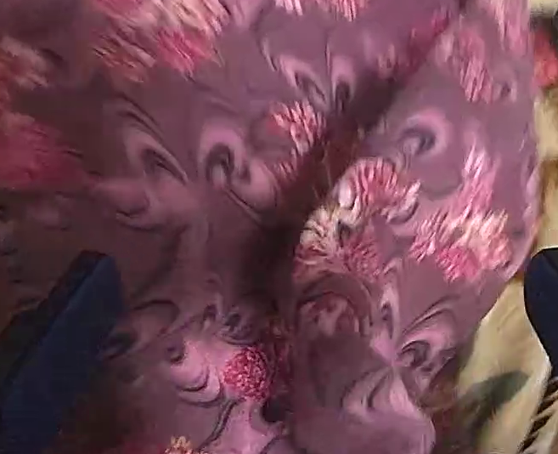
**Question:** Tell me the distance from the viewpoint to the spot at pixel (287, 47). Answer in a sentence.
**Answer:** The spot at pixel (287, 47) sits 0.18 m from the camera.

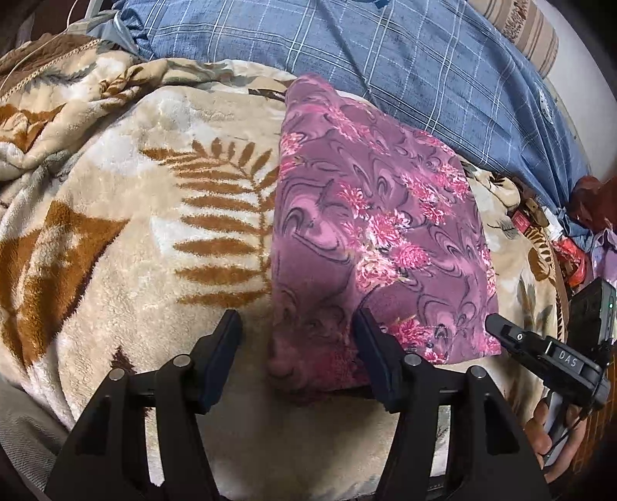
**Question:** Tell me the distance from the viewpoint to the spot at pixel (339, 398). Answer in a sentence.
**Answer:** The spot at pixel (339, 398) sits 0.12 m from the camera.

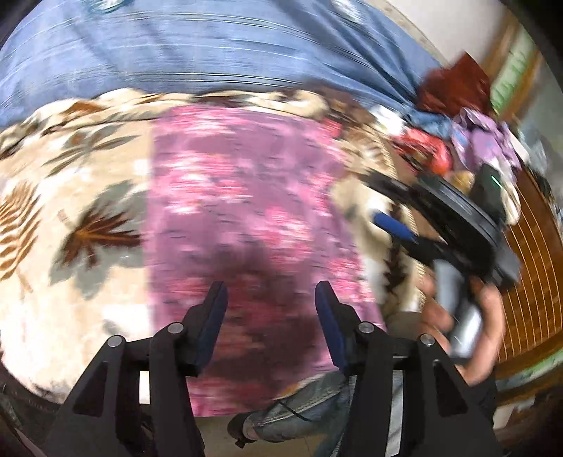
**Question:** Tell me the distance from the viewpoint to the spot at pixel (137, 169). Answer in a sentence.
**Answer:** The spot at pixel (137, 169) sits 0.24 m from the camera.

